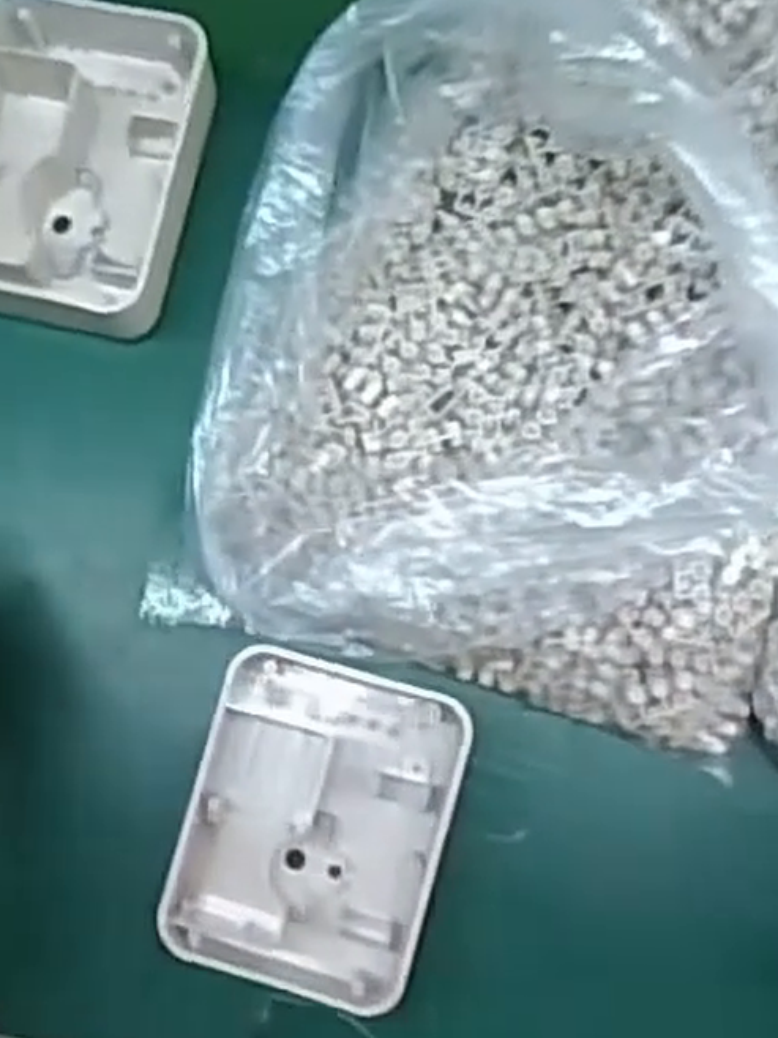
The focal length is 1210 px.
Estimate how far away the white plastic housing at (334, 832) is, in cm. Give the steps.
Edges: (361, 670), (270, 988)
Physical span ≈ 13.6 cm
Span in pixels = sqrt((361 - 270)^2 + (988 - 670)^2) = 331 px
Distance from the camera = focal length * physical span / span in pixels = 1210 * 13.6 / 331 = 49.7 cm
